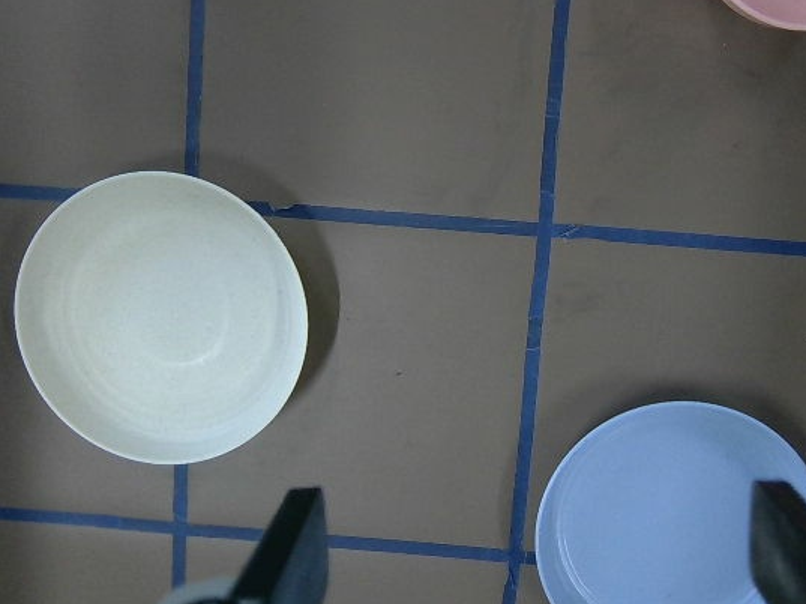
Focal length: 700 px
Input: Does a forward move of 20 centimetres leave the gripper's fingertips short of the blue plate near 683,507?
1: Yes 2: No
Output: 1: Yes
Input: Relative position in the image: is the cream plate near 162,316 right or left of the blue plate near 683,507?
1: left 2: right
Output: 1: left
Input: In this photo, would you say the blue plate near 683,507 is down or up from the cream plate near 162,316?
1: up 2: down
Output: 2: down
